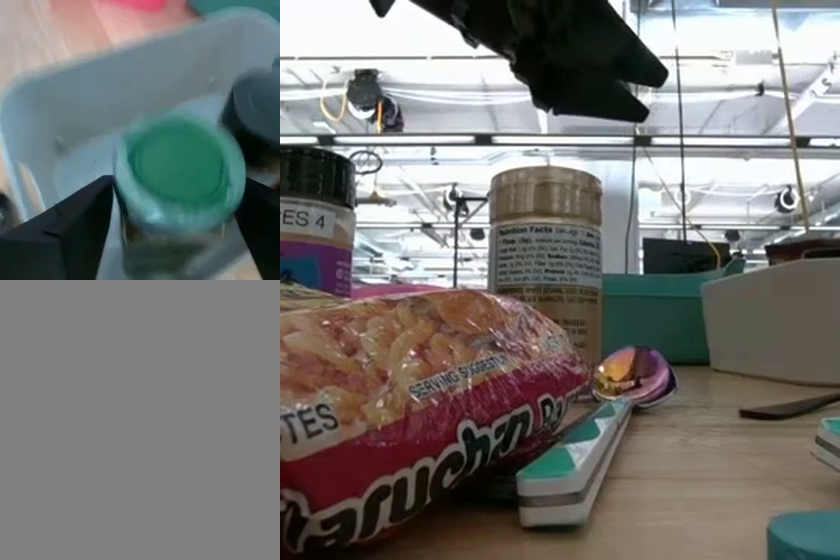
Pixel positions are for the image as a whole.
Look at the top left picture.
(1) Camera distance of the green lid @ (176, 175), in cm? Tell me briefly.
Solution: Estimated at 8.5 centimetres.
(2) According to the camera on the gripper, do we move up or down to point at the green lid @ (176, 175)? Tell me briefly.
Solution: Shift up, then it points at the green lid @ (176, 175).
